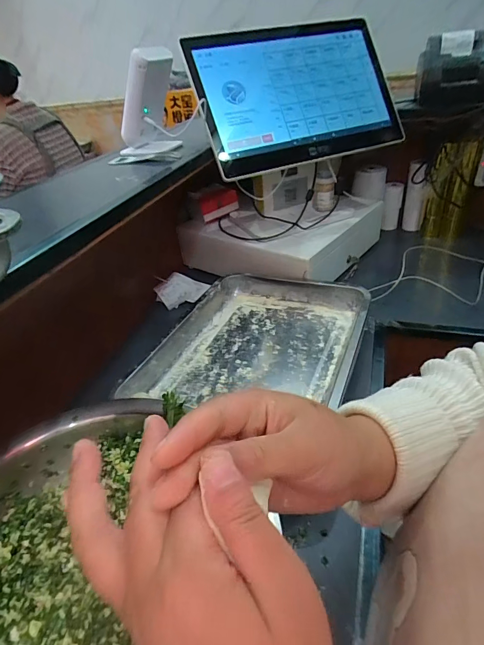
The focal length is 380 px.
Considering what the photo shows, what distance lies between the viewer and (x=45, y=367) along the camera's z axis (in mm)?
724

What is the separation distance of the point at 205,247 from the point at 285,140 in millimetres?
286

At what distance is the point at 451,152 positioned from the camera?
2.679 feet

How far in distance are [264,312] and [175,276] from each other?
23.5cm

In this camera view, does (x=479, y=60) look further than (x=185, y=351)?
Yes

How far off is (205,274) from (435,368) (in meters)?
0.658

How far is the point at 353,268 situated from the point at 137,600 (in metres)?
0.777

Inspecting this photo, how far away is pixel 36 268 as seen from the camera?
344mm

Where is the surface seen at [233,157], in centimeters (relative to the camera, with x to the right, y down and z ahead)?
(-1.5, -28.2, 64.3)

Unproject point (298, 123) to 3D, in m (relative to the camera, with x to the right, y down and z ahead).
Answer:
(0.103, -0.363, 0.689)

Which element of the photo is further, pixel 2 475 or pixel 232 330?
pixel 232 330

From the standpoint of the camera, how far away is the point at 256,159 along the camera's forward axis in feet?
2.134

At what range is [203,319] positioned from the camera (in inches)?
27.54

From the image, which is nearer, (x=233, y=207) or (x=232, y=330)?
(x=232, y=330)

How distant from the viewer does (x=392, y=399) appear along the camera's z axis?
0.921 ft

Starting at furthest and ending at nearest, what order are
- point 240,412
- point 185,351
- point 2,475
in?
1. point 185,351
2. point 2,475
3. point 240,412

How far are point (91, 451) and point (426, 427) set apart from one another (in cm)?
21.0

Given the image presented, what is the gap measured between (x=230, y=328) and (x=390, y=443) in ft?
1.542

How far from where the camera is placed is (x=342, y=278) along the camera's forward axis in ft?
2.749

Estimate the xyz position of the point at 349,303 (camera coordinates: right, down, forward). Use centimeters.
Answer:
(19.3, -3.4, 67.2)

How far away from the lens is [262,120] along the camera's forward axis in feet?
2.178

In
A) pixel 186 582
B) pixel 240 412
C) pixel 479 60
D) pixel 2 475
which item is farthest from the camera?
pixel 479 60

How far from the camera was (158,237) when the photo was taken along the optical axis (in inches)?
34.95
